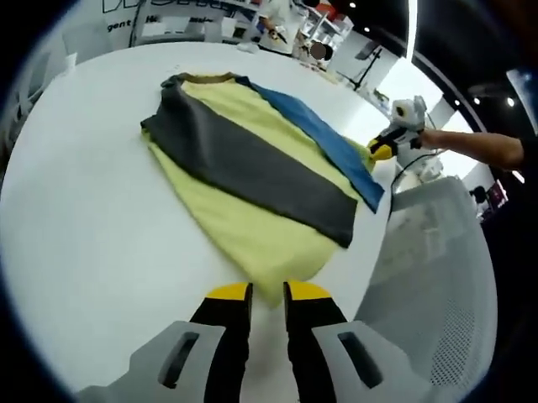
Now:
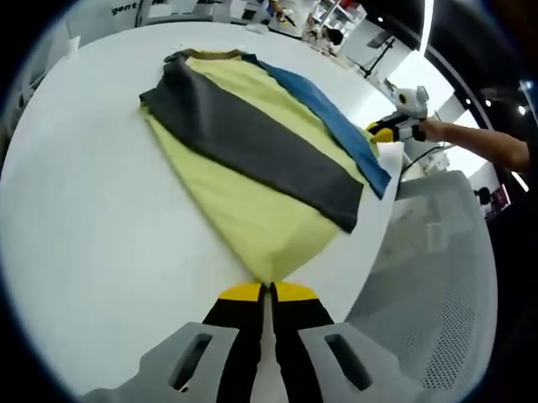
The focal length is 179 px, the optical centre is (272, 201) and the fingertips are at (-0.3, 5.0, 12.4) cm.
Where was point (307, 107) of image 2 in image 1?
[300, 128]
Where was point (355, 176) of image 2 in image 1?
[349, 193]
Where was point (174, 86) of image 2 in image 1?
[173, 113]
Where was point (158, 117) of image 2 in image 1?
[160, 145]
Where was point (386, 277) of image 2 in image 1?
[385, 287]
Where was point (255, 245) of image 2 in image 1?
[259, 265]
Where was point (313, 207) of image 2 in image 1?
[310, 227]
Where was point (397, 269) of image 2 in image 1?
[396, 278]
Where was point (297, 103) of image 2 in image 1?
[290, 125]
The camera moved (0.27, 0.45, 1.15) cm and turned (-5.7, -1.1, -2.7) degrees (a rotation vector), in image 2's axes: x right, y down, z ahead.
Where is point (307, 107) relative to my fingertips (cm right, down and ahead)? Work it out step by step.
Match in image 1: (300, 128)
Lens distortion: too large to triangulate
Depth: about 26.5 cm
Right of the camera: about 5.8 cm
Down from the camera: about -15.7 cm
Offset = (right, down, depth) - fingertips = (5.8, -15.7, 26.5) - (-0.3, 5.0, 12.4) = (6.1, -20.7, 14.1) cm
Between the fingers? no
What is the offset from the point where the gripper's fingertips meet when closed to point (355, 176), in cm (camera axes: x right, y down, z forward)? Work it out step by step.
Match in image 1: (349, 193)
Lens distortion: small
Without the rotation = (349, 193) rotated by (5.7, 1.1, 2.7) degrees = (355, 179)
Disparity in y = 179 - 176 = 3 px, too small to triangulate
Depth: about 24.3 cm
Right of the camera: about 12.2 cm
Down from the camera: about -3.7 cm
Offset = (right, down, depth) - fingertips = (12.2, -3.7, 24.3) - (-0.3, 5.0, 12.4) = (12.5, -8.7, 11.9) cm
Between the fingers? no
